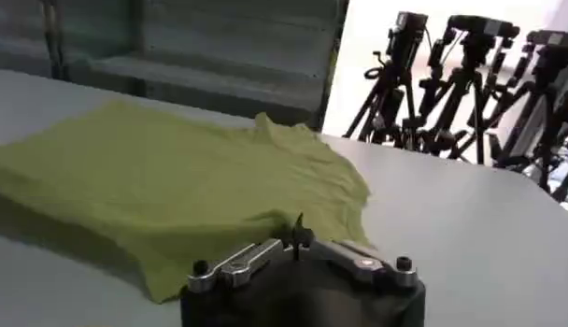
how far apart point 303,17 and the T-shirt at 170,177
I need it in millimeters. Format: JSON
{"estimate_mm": 1125}

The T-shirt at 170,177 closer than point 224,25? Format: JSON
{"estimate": true}

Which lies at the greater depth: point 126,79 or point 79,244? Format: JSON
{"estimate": "point 126,79"}

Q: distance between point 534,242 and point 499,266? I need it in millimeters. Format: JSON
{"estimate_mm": 106}

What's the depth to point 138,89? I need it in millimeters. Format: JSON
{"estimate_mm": 1526}

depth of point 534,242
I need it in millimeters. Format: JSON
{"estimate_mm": 416}

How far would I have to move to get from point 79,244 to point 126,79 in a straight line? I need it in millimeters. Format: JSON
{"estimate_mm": 1351}

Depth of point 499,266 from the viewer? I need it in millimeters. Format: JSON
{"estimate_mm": 360}

